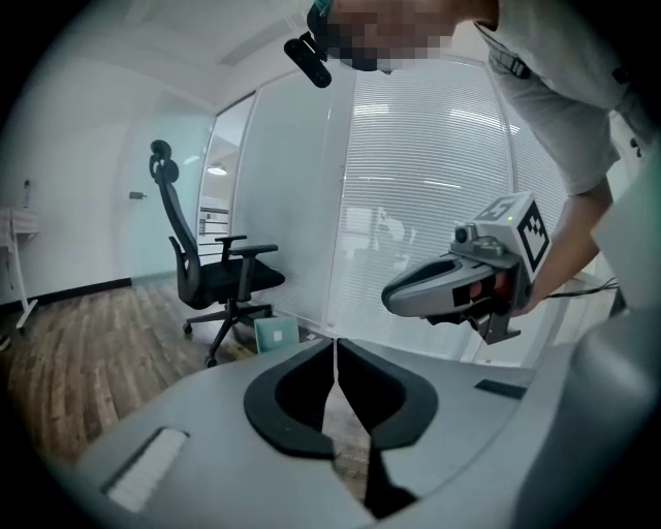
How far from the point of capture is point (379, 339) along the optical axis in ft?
3.150

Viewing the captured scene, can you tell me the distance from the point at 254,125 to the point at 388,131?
1333 millimetres

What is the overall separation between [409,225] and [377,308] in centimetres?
54.1

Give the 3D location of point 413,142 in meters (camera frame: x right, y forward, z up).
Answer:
(0.510, 0.746, 0.735)

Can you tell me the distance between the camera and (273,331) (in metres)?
0.828

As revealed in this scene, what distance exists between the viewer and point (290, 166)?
42.45 inches

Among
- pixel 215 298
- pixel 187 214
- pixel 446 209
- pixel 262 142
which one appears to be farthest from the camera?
pixel 187 214

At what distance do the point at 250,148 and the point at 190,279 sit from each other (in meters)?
1.375

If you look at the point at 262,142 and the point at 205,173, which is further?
the point at 205,173

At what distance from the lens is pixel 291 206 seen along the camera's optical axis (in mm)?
1108

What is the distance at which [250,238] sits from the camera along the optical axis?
1.308 meters

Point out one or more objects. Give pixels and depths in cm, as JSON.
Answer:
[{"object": "pan", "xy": [276, 332], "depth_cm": 83.7}, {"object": "black office chair", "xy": [221, 273], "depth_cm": 80.6}]

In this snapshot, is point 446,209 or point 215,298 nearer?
point 215,298

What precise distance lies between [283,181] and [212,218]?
186.1 cm

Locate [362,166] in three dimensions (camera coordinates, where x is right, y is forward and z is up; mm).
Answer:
(201, 886, 603)

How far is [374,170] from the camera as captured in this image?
33.93 inches

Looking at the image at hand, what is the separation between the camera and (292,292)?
1.187 meters

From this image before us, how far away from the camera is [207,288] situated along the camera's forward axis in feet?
2.059
